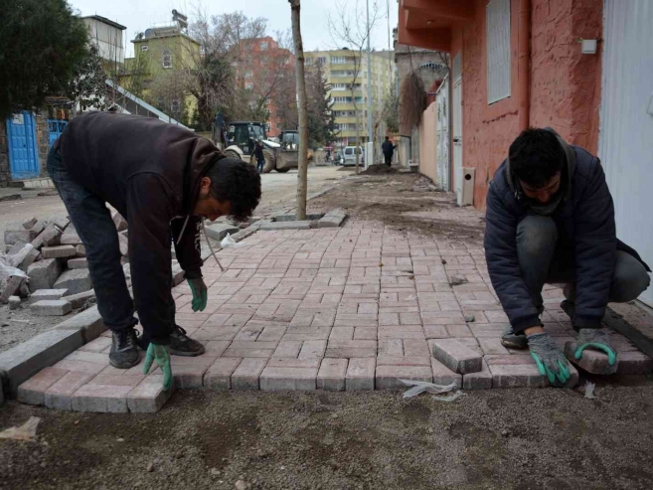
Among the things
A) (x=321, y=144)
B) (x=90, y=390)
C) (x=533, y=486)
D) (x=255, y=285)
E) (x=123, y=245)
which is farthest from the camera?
(x=321, y=144)

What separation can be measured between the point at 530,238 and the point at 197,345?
1.80 m

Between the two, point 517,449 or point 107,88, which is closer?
point 517,449

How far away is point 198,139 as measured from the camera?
8.11ft

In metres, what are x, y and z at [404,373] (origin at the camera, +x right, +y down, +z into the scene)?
(0.37, 0.61, 2.62)

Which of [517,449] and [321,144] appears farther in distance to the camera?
[321,144]

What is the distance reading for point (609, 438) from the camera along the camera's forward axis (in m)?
2.11

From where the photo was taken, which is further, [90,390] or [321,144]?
[321,144]

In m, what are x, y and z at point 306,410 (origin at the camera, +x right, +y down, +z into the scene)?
(-0.09, 0.73, 2.41)

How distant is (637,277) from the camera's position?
2.65m

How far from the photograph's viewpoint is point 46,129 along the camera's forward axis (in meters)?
23.0

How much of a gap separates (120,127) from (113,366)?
47.2 inches

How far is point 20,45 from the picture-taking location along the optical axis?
49.6 ft

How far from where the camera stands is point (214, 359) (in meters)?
2.87

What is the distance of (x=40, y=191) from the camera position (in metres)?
16.8

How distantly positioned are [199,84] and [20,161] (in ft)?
48.1

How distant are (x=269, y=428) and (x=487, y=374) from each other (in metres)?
1.04

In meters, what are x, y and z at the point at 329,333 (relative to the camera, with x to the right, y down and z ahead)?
(0.02, 0.51, 3.21)

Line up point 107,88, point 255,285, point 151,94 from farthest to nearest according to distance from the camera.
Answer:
point 151,94 → point 107,88 → point 255,285

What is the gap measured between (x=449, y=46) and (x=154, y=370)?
38.9 feet

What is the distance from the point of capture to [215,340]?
124 inches

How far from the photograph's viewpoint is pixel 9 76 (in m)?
15.3

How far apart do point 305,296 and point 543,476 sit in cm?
234
